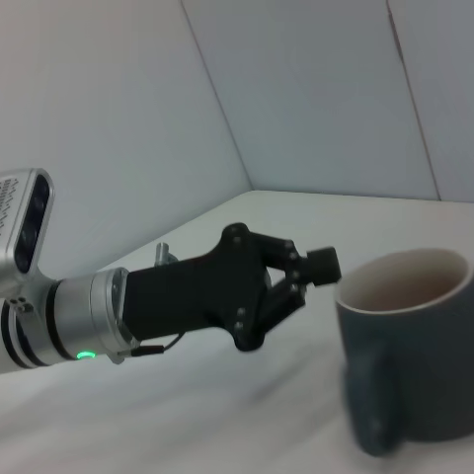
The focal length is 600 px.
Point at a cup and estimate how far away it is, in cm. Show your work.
Location: (422, 365)
Opposite edges: (410, 249), (433, 442)
Size in pixels = √((433 − 410)² + (442 − 249)²) = 194 px
True size ≈ 11.2 cm
Depth = focal length × true size ÷ size in pixels = 600 × 11.2 ÷ 194 = 34.6 cm
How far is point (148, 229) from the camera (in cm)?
94.7
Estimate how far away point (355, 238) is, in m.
0.65
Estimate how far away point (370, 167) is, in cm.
72.9
